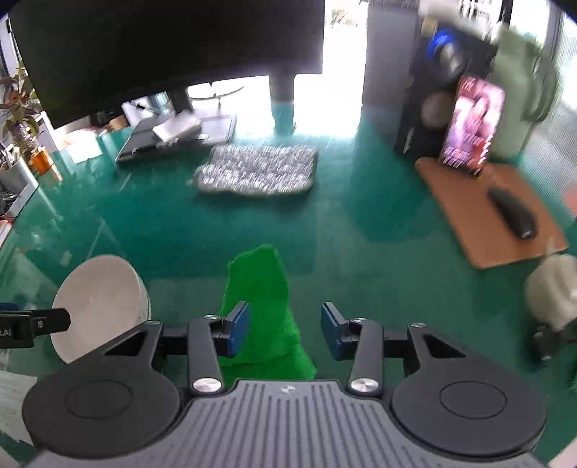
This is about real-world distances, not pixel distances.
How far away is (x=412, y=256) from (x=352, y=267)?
0.071 meters

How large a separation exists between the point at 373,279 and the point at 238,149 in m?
0.266

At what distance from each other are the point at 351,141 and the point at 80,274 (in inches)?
16.43

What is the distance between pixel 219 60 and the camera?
0.319 metres

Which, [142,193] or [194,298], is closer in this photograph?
[194,298]

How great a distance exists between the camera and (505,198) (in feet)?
0.941

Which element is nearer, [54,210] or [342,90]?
[54,210]

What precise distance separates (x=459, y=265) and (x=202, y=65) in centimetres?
43.6

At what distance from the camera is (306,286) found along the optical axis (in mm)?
254

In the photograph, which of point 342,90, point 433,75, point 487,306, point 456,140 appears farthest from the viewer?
point 342,90

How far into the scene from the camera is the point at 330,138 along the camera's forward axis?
0.412m

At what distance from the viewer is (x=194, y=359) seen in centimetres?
6.6

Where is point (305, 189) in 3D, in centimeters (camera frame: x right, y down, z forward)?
(2.8, -6.6, 32.4)

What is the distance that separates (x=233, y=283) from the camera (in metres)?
0.223

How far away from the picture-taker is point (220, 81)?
347 millimetres

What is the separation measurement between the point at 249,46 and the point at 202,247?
0.286 metres

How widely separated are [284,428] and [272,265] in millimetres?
167

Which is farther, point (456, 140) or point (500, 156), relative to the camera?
point (500, 156)

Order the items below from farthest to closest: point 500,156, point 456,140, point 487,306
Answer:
point 500,156 → point 456,140 → point 487,306

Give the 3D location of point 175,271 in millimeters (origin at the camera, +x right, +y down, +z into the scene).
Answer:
(-115, 31, 270)

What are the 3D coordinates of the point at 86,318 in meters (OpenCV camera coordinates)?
(-0.182, 0.070, 0.193)

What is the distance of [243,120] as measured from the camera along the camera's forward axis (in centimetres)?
46.6

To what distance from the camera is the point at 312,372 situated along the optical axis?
18.6cm
